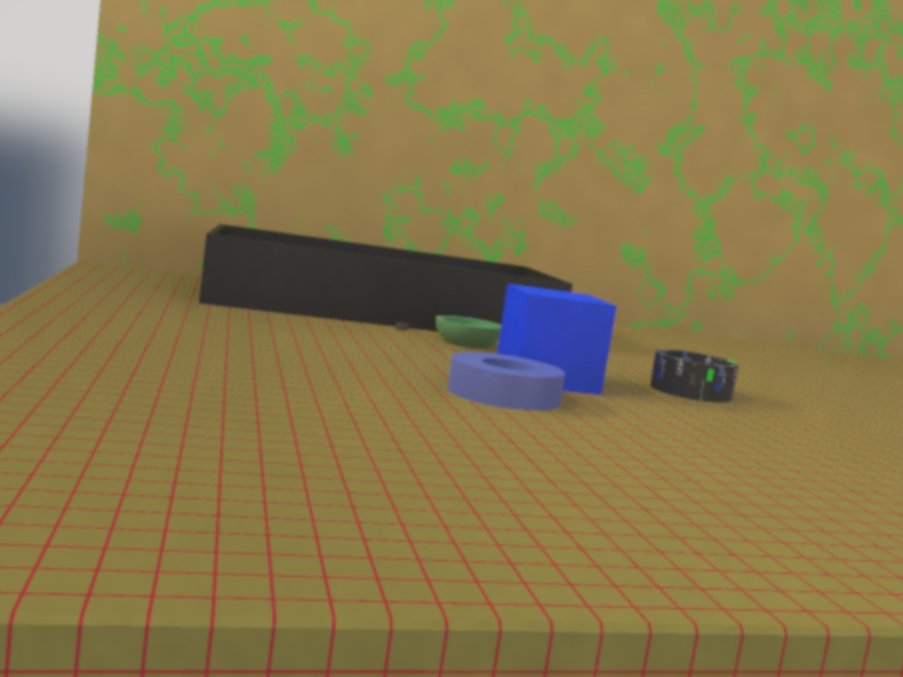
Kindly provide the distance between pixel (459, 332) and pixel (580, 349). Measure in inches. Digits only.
5.4

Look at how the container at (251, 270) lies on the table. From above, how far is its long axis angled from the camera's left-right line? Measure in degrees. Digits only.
10

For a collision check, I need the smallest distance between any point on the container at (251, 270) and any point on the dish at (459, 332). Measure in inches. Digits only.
0.9

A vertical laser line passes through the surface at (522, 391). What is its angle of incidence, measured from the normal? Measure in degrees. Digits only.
90

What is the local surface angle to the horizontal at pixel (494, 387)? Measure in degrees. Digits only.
90

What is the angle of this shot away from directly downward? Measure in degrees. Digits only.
82

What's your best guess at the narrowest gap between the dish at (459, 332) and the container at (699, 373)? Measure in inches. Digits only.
4.8

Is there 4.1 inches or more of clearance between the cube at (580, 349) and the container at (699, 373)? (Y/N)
N.

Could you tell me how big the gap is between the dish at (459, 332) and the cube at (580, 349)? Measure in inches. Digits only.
2.5

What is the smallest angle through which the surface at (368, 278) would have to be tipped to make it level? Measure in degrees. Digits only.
90

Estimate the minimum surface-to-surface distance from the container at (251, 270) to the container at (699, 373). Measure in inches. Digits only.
5.2

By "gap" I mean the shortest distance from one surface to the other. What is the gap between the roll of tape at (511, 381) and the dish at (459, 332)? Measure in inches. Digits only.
4.8

